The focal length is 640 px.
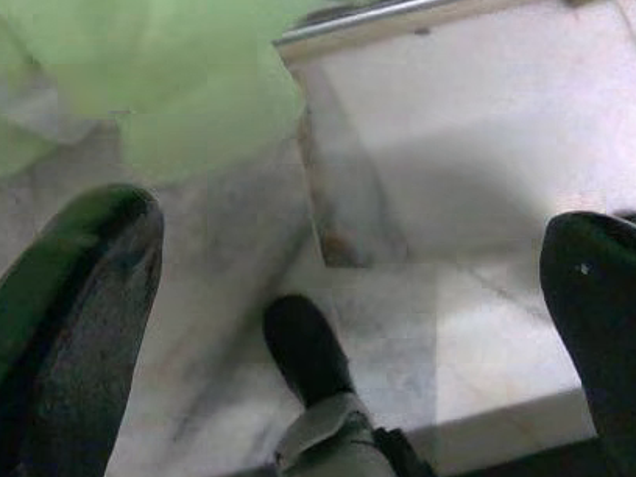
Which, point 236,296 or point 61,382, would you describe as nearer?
point 61,382

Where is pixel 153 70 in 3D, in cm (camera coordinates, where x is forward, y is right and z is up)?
(24.5, -6.5, 6.6)

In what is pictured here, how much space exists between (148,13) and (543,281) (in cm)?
16.4

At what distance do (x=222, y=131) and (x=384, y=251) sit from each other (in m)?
0.369

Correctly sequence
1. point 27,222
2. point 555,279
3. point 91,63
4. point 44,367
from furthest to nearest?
1. point 27,222
2. point 91,63
3. point 555,279
4. point 44,367

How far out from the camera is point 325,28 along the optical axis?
1.806ft

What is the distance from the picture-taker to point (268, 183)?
64.8 centimetres

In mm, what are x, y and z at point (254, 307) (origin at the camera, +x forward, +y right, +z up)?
(667, -66, -71)

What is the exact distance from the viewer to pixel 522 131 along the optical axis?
64.8cm

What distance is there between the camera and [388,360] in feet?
2.230

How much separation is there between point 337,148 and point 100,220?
573mm

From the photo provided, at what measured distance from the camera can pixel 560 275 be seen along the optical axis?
0.101 metres

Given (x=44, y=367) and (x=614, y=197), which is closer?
(x=44, y=367)

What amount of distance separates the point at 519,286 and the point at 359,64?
285 mm

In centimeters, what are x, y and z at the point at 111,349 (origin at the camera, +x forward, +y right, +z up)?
(8.1, -2.6, -1.4)

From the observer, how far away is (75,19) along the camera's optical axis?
20.1 centimetres

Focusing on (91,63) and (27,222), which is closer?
(91,63)

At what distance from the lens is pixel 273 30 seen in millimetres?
261

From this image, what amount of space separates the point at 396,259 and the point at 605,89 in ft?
0.909

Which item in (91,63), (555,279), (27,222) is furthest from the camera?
(27,222)

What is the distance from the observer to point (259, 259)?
659mm

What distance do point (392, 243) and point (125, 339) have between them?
58.3 cm

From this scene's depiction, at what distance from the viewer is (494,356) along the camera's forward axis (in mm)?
682
